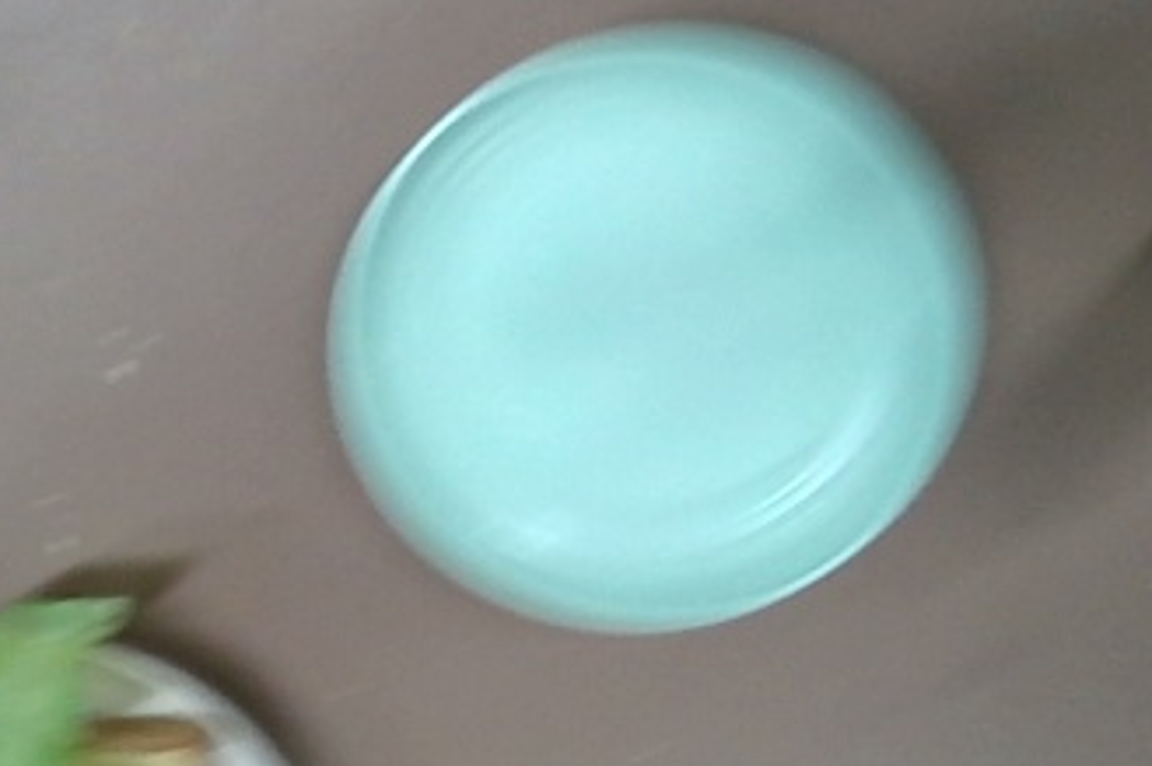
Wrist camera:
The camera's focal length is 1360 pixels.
### Which horizontal direction does the bread at 166,750 take toward the mint green plate at 663,299 in this image, right or left?
A: right
B: left
A

### width of the mint green plate at 663,299 more than 5 inches?
A: No
B: Yes
B

### Picture-wise, does getting the mint green plate at 663,299 to the bread at 166,750 require moving it down or up?
A: down
B: up
A

